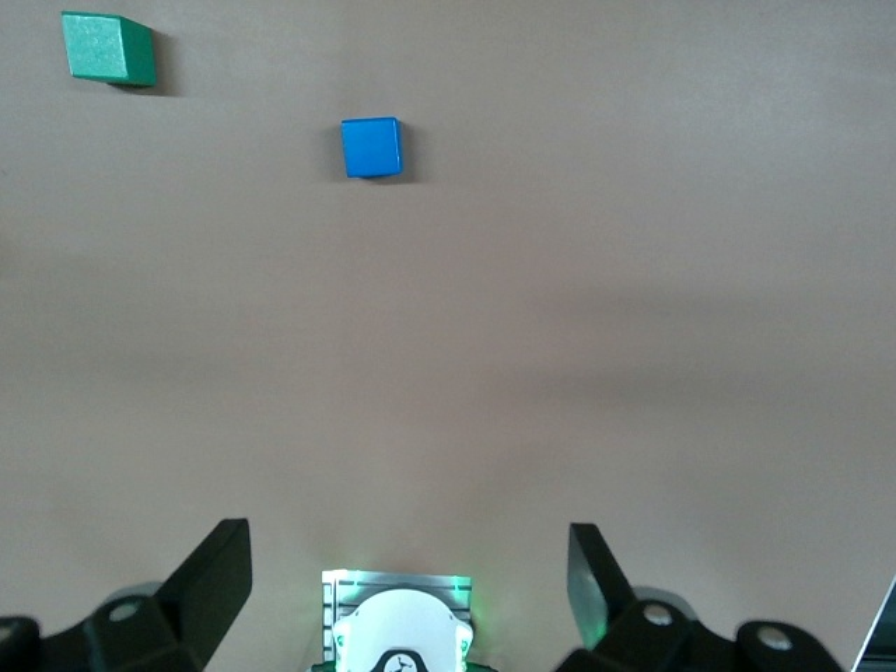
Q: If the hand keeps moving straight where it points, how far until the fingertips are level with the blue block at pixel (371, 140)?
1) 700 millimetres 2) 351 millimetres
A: 2
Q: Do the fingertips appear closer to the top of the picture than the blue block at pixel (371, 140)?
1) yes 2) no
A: 2
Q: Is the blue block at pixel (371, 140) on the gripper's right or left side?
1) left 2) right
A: 1
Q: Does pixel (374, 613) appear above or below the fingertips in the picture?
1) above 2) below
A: 2
